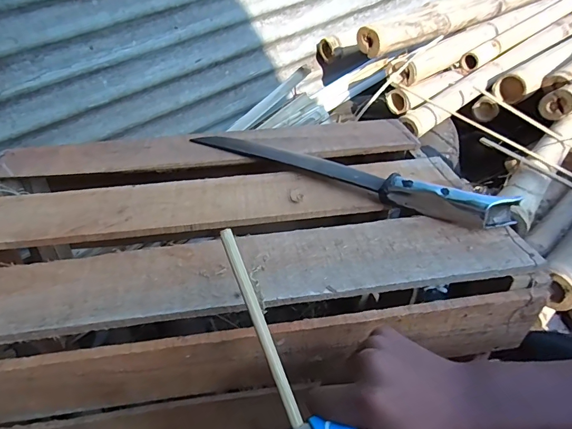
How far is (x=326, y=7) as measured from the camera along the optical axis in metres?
1.17

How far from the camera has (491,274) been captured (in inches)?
14.21

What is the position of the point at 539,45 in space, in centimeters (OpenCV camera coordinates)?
(73.0, -48.9, 117.0)

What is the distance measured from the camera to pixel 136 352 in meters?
0.32

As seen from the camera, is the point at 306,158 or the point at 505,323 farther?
the point at 306,158

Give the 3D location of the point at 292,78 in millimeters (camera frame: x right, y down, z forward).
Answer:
(14, -335, 962)

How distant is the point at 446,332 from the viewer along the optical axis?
379 millimetres

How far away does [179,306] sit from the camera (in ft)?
1.07

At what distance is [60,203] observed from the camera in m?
0.44

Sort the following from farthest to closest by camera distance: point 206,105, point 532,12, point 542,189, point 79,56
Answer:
point 532,12, point 206,105, point 79,56, point 542,189

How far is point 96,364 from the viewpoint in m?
0.32

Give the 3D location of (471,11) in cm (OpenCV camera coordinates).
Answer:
(50.7, -55.9, 110.3)

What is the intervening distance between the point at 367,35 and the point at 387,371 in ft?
2.95

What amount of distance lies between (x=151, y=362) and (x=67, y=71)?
0.73 meters

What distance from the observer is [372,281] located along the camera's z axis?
13.73 inches

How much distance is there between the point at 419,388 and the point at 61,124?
0.91m

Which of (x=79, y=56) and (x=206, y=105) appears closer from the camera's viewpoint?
(x=79, y=56)

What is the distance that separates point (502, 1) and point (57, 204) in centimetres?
131.4

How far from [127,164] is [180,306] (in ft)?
0.85

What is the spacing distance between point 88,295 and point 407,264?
285 millimetres

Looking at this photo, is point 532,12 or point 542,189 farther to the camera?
point 532,12

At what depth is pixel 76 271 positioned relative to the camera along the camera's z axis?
35.6 centimetres

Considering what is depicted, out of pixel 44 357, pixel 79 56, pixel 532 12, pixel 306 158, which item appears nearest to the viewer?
pixel 44 357
